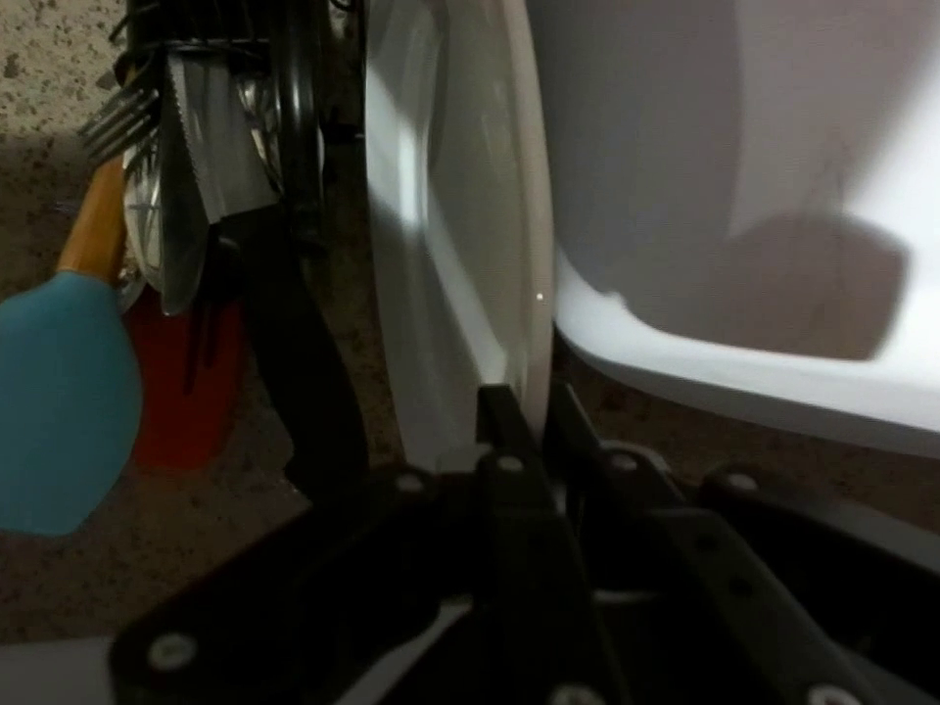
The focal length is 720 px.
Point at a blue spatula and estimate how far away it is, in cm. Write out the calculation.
Position in the image: (53, 402)
Endpoints: (13, 530), (122, 197)
Span in pixels = sqrt((122 - 13)^2 + (530 - 197)^2) = 350 px
True span: about 13.6 cm
Distance from the camera = focal length * true span / span in pixels = 720 * 13.6 / 350 = 28.0 cm
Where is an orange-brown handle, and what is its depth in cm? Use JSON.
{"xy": [92, 253], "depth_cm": 28.3}
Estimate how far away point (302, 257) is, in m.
0.28
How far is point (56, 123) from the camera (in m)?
0.38
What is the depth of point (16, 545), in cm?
36.6
